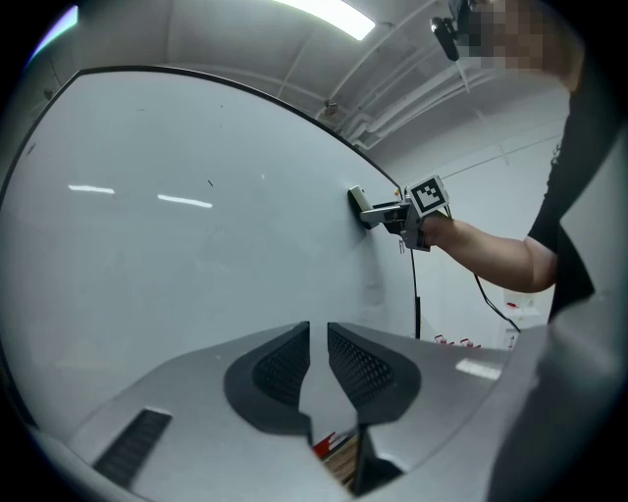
[request] Can you measure the point at (x=270, y=316) to the point at (x=257, y=246)? (Unit: meters) Number only.
[reply] 0.102
[request] From the point at (x=239, y=172), how far is the point at (x=287, y=165)? (Unit: meters) Number only.
[reply] 0.094
[request] Does the point at (x=239, y=172) lie farther from the camera than the point at (x=297, y=137)? Yes or no?
[reply] no
[request] Which of the point at (x=257, y=246) and the point at (x=362, y=186) is the camera farther from?
[reply] point at (x=362, y=186)
[request] Farther one, the point at (x=270, y=316) or the point at (x=287, y=165)?
[reply] point at (x=287, y=165)
[request] How far off is the point at (x=297, y=137) from the point at (x=362, y=186)? (Unit: meters) Number only.
[reply] 0.240
[request] What is the distance between the camera and the point at (x=180, y=277)? (Unit: meters) Number only.
[reply] 0.134
